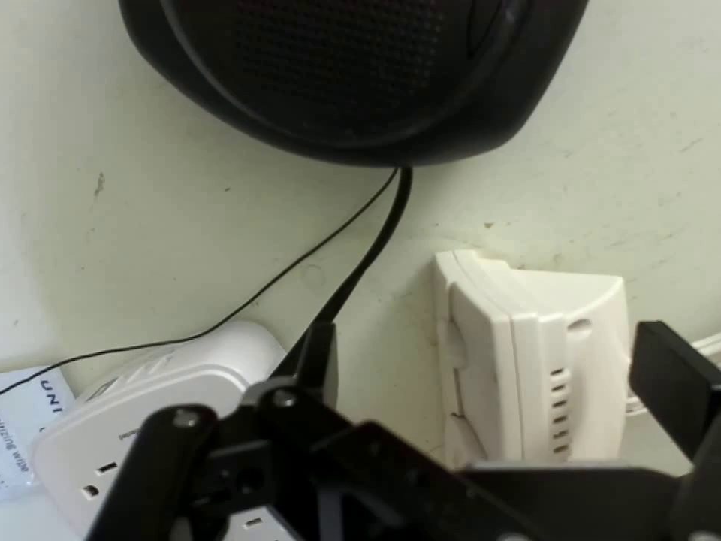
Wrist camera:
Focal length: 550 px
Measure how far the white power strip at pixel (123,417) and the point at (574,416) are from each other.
157 mm
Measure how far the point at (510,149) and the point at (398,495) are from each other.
152 mm
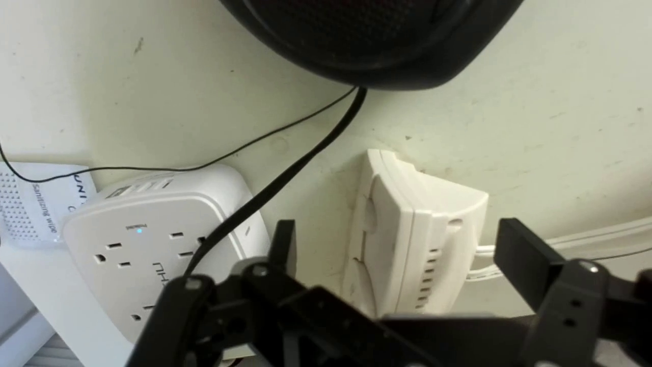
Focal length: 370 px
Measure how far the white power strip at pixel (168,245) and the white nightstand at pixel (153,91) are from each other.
85 mm
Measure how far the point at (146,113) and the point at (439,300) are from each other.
187 mm
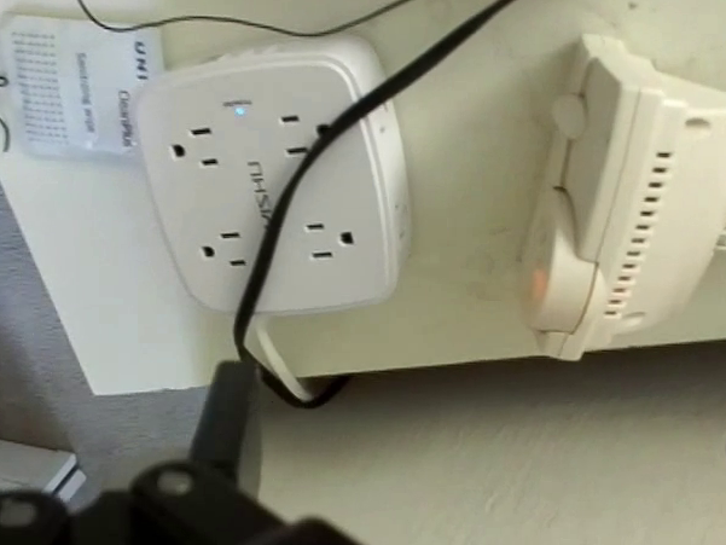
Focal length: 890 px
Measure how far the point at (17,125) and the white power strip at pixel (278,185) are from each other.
147 mm
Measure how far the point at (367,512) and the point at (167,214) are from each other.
168 mm
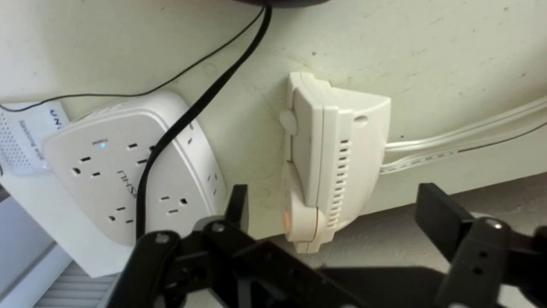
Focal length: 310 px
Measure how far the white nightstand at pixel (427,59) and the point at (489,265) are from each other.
158 mm
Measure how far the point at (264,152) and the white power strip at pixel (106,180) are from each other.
117 mm
